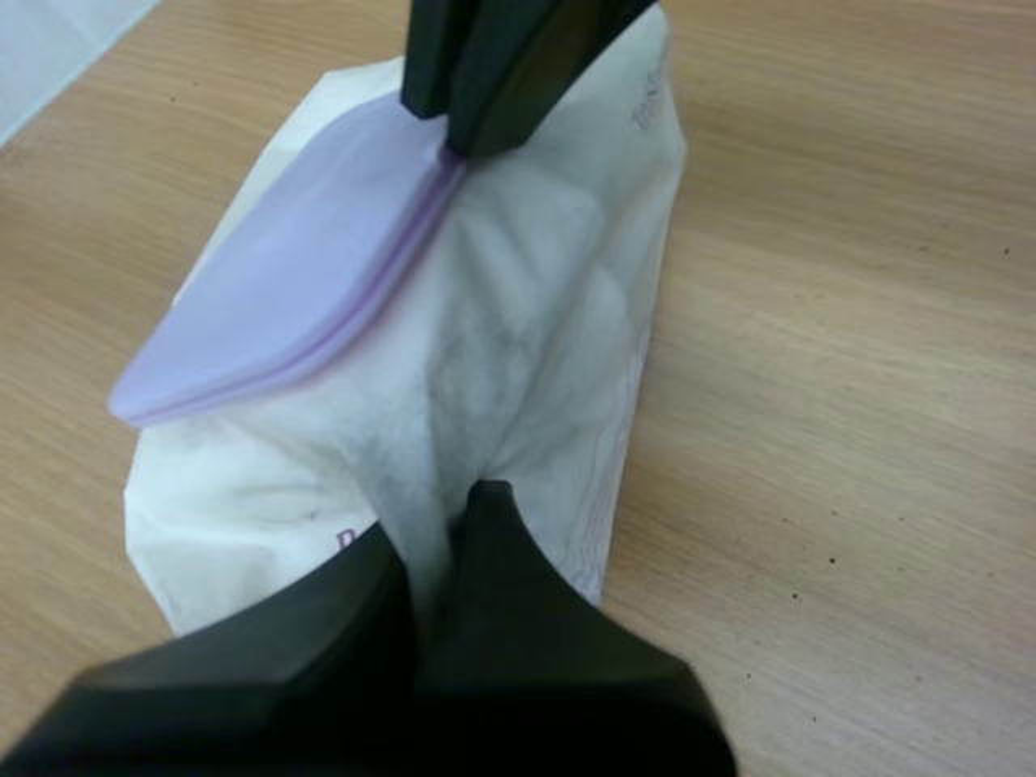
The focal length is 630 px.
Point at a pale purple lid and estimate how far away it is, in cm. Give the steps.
Location: (311, 266)
Opposite edges: (187, 413), (431, 120)
Span in the image = √((431 − 187)² + (413 − 120)²) = 381 px
Actual span ≈ 7.2 cm
Distance = focal length × actual span / span in the image = 630 × 7.2 / 381 = 11.9 cm
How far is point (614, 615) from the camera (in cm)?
17.1
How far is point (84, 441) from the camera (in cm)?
21.2
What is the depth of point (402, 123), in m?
0.126
